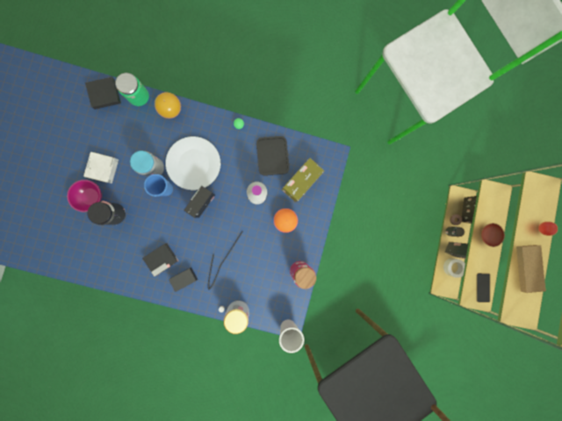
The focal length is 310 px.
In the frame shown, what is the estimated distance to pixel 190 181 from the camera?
1033mm

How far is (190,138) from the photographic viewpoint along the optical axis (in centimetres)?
103.1

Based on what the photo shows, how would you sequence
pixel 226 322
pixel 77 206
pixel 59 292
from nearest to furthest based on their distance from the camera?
pixel 226 322
pixel 77 206
pixel 59 292

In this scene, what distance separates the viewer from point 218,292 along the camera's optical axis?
103.5 cm

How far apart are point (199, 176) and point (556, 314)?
7.862 ft

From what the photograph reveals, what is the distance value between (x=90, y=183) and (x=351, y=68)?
1637 mm

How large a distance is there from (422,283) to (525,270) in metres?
0.64

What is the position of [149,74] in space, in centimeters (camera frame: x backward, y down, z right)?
(-183.9, -81.7, -79.1)

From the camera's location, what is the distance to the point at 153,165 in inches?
36.91

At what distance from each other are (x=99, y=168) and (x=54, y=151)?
0.565 feet

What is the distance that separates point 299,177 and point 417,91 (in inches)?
35.51

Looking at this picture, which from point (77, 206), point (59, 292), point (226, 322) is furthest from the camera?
point (59, 292)

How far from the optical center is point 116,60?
5.996ft

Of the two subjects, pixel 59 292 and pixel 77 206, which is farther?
pixel 59 292

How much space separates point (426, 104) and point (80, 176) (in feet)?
4.92

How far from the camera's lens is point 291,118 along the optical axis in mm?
1894

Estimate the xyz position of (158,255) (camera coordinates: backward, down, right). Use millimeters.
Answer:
(-998, 148, -400)

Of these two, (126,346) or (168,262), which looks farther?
(126,346)

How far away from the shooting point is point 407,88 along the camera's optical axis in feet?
4.85

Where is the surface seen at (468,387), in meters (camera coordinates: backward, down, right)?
(-1.916, 1.110, 1.176)

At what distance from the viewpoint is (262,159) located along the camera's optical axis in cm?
106.0

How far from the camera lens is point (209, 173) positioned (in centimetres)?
103.9

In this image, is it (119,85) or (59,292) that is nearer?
(119,85)
